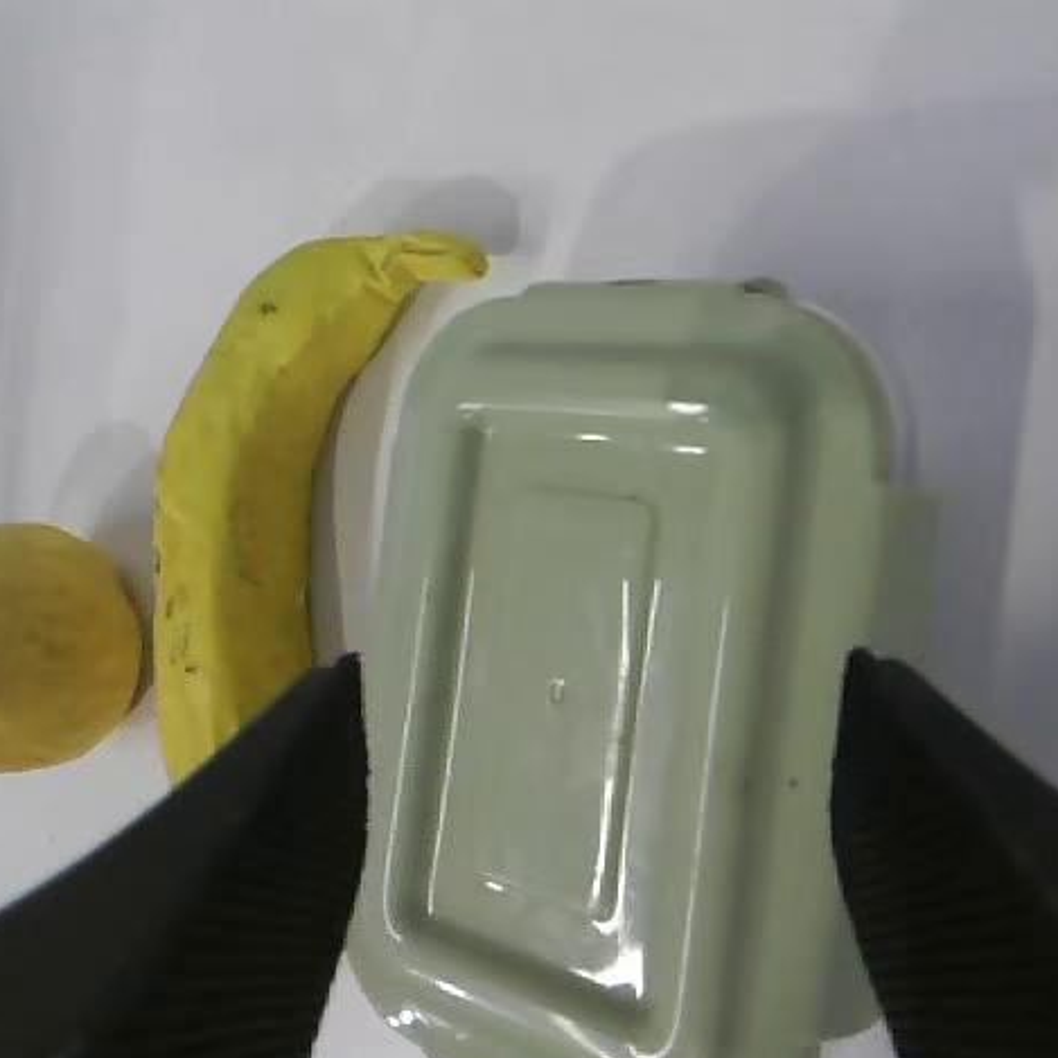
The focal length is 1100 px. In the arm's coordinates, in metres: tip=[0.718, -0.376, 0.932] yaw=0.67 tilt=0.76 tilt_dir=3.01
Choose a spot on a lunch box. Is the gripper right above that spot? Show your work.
Lunch box: at (623, 544)
Spot straight below the gripper: (781, 694)
Gap right in the picture ≈ -0.028 m
Gap up in the picture ≈ 0.023 m
Picture right, in the arm's axes = (cos(yaw), sin(yaw)) = (cos(0.67), sin(0.67)) = (0.784, 0.621)
Picture up, in the arm's axes = (-sin(yaw), cos(yaw)) = (-0.621, 0.784)
Move = gap right × picture right + gap up × picture up = -0.028 × (0.784, 0.621) + 0.023 × (-0.621, 0.784) = (-0.036, 0.001) m
Target = tip + move = (0.718, -0.376) + (-0.036, 0.001) = (0.682, -0.375) m
Length of the move = √((-0.036)² + 0.001²) = 0.036 m
Lined up (within 0.02 m)? 0.036 ≥ 0.02, so no
